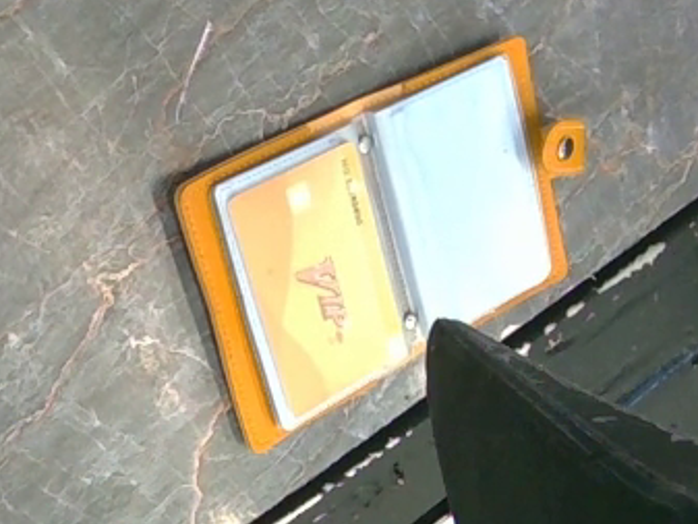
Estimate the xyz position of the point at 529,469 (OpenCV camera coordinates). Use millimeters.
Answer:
(20, 24, 112)

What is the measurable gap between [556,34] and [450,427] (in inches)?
10.86

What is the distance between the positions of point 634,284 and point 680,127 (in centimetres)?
7.5

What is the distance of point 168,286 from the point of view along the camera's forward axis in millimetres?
294

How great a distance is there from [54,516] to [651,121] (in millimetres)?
305

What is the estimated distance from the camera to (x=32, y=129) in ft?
0.841

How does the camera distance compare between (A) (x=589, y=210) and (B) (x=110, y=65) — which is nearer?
(B) (x=110, y=65)

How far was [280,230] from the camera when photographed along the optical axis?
0.303 metres

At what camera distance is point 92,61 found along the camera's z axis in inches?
10.41

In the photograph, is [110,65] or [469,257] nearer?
[110,65]

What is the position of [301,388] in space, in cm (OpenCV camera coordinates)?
(-1.8, 4.4, 32.2)

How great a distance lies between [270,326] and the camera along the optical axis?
30.8 centimetres

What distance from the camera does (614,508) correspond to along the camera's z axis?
0.303ft

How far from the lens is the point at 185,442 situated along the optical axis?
0.309 metres

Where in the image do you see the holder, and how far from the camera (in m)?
[326,268], 0.318 m

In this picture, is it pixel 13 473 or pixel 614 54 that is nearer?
pixel 13 473

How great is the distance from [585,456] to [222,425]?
0.233 meters

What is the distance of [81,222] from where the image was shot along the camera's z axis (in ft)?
0.890
